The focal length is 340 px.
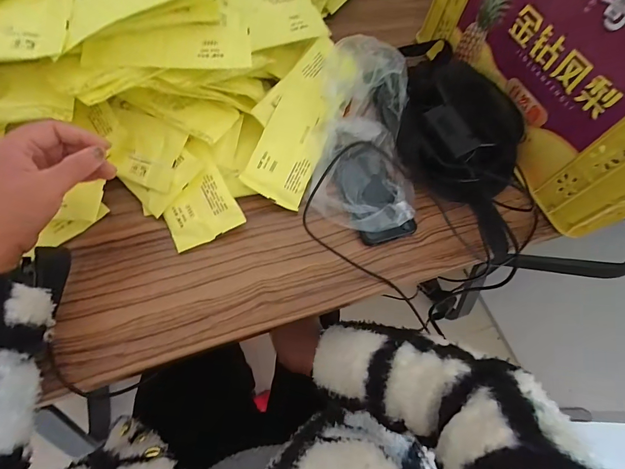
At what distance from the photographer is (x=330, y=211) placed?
0.45 metres

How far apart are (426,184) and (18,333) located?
0.47 m

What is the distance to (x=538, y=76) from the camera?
451mm

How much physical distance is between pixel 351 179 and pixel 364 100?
136mm

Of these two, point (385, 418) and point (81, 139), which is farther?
point (385, 418)

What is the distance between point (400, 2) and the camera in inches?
26.84

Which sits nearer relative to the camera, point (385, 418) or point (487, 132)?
point (385, 418)

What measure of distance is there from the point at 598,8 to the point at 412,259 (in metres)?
0.34

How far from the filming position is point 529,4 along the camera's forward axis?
1.434 feet

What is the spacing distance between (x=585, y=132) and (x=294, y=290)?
0.41 meters

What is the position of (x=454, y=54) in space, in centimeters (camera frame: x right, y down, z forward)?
(23.8, -30.2, 57.5)

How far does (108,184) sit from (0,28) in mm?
172

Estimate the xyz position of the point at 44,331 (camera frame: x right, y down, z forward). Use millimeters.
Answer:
(-239, 86, 306)

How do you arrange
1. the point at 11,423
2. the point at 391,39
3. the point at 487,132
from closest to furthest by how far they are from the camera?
the point at 11,423 → the point at 487,132 → the point at 391,39

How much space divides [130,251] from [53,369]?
0.13 m

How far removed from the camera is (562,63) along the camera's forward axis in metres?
0.42

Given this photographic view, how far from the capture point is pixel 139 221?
41.0 cm

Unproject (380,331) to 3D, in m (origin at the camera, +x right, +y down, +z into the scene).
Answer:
(0.083, 0.118, 0.416)

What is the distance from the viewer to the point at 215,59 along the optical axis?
0.38 metres

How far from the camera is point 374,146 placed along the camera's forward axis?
0.48 metres

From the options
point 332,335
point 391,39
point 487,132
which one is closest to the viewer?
point 332,335

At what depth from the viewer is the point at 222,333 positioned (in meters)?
0.37

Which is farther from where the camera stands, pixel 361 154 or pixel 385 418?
pixel 361 154
